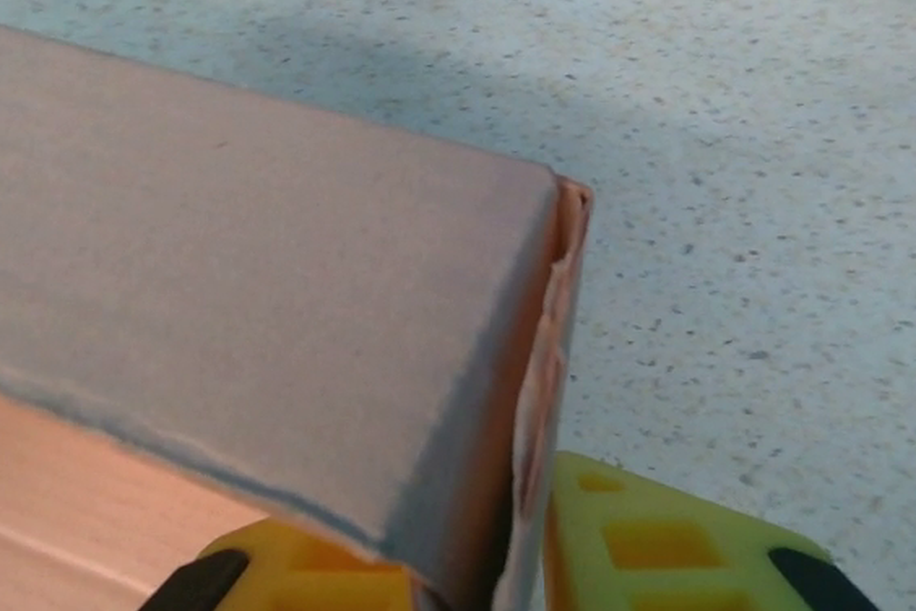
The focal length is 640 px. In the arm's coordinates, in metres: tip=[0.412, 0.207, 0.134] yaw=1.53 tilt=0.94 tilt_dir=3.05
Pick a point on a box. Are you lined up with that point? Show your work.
Box: at (400, 306)
Spot straight below the gripper: (476, 532)
Gap right in the picture ≈ -0.015 m
Gap up in the picture ≈ 0.017 m
Picture right, in the arm's axes = (cos(yaw), sin(yaw)) = (cos(1.53), sin(1.53)) = (0.041, 0.999)
Picture up, in the arm's axes = (-sin(yaw), cos(yaw)) = (-0.999, 0.041)
Move = gap right * picture right + gap up * picture up = -0.015 * (0.041, 0.999) + 0.017 * (-0.999, 0.041) = (-0.018, -0.014) m
New position = tip + move = (0.412, 0.207) + (-0.018, -0.014) = (0.394, 0.193) m
Length of the move = sqrt((-0.018)^2 + (-0.014)^2) = 0.023 m
Lined up (within 0.02 m)? 0.023 >= 0.02, so no
